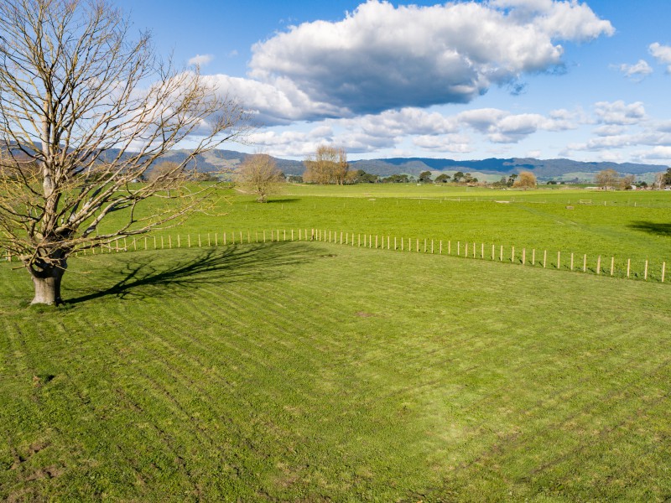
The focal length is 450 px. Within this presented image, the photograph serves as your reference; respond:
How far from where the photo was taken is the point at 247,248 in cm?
3912

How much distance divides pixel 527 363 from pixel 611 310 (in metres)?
8.19

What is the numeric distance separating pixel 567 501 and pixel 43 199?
18609 mm

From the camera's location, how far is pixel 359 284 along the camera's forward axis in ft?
79.1

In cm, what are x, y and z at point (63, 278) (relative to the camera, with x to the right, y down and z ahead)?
(-1510, 151, 2509)

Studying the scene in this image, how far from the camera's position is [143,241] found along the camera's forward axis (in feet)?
144

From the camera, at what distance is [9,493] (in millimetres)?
7672

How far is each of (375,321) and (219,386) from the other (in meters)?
7.39

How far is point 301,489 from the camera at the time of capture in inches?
312

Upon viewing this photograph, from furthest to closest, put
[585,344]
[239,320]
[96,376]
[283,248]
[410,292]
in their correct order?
1. [283,248]
2. [410,292]
3. [239,320]
4. [585,344]
5. [96,376]

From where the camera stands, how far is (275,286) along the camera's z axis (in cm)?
2345

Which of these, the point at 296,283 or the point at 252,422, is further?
the point at 296,283

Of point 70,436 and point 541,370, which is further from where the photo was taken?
point 541,370

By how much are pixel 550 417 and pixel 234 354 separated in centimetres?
884

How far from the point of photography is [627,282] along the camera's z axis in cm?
2509

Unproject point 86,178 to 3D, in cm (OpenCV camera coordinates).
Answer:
(-968, -286, 1761)

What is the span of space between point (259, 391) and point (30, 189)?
11.2 metres

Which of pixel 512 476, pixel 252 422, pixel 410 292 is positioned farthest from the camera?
pixel 410 292

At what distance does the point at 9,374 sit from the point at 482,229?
53.1 metres

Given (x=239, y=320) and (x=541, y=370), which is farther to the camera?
(x=239, y=320)

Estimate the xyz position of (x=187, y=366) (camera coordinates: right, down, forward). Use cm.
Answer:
(-423, 330, 1293)

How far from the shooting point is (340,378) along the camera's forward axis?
40.6 feet

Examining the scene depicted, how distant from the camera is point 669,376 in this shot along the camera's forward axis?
40.1 ft
